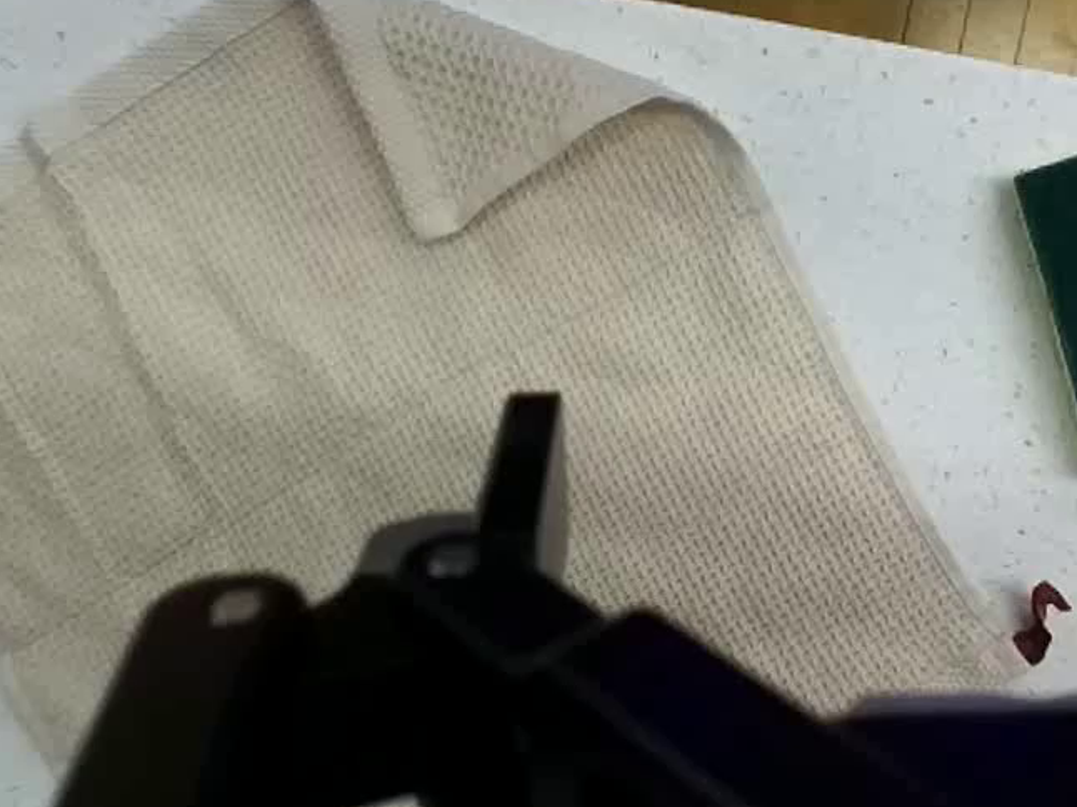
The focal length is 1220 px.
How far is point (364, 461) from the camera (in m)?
0.441
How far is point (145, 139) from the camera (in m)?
0.432
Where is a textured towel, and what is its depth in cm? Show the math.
Pixel: (175, 350)
Opposite edges: (15, 706), (778, 233)
Apparent span = √((778 − 15)² + (706 − 233)²) = 898 px
Physical span ≈ 33.2 cm
Depth = focal length × physical span / apparent span = 1220 × 33.2 / 898 = 45.1 cm
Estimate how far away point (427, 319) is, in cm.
43.4
